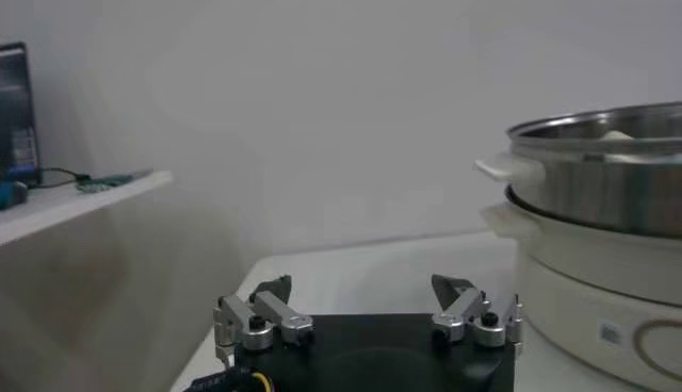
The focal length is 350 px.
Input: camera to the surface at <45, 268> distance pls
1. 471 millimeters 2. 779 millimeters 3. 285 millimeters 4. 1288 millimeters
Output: 2
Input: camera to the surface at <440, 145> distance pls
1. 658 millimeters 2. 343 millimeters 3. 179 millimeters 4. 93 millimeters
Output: 1
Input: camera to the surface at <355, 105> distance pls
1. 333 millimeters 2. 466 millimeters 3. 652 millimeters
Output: 3
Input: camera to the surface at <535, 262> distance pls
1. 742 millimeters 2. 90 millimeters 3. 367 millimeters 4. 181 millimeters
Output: 3
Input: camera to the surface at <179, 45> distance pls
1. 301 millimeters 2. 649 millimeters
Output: 2
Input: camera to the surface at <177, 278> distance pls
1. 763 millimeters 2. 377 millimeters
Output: 1
